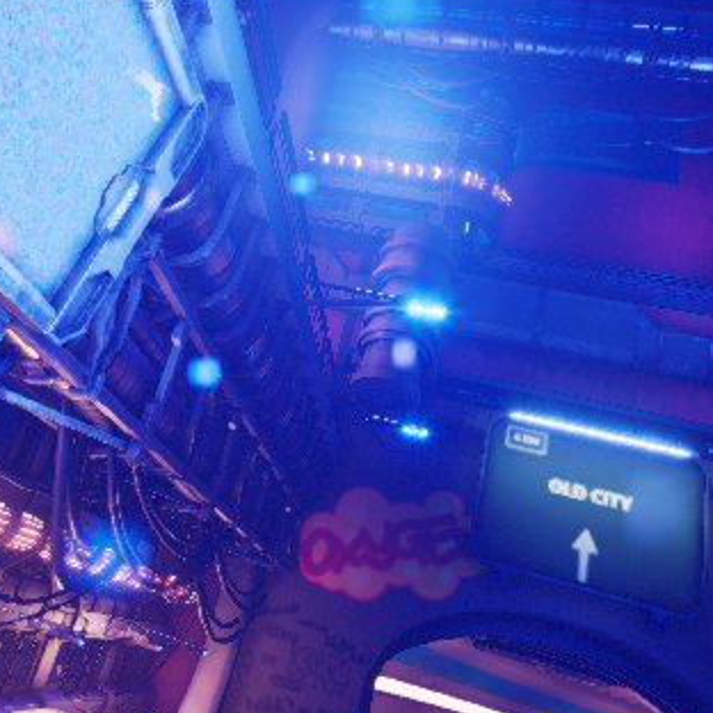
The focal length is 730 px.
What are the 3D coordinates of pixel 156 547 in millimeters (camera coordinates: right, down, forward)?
(-7104, 6505, 25763)

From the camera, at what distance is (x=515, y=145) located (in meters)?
50.0

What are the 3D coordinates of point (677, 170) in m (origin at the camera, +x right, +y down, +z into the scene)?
(19.46, -11.82, 47.06)

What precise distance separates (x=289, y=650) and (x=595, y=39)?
3714 centimetres

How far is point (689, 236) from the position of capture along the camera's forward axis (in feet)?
148

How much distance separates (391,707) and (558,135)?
35.2 meters

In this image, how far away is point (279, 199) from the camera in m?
13.3

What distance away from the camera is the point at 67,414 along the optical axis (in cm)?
1080

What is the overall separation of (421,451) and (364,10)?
29892mm

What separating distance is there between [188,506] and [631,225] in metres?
37.4

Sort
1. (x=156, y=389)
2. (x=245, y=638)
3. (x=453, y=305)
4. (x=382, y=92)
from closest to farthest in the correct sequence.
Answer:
(x=156, y=389) → (x=245, y=638) → (x=453, y=305) → (x=382, y=92)

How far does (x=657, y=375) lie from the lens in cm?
3321

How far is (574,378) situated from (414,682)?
2038cm

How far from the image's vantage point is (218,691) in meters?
25.5

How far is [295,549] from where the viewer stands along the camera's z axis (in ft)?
95.2

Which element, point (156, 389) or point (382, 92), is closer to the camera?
point (156, 389)

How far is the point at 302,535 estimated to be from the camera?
29.2m

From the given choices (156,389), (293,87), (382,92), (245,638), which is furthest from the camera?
(382,92)

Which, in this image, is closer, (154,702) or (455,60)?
(154,702)

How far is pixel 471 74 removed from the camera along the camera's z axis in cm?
4876

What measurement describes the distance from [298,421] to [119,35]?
16.3 m

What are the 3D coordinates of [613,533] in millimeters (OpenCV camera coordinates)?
(8812, 6002, 28362)

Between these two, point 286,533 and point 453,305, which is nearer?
point 286,533
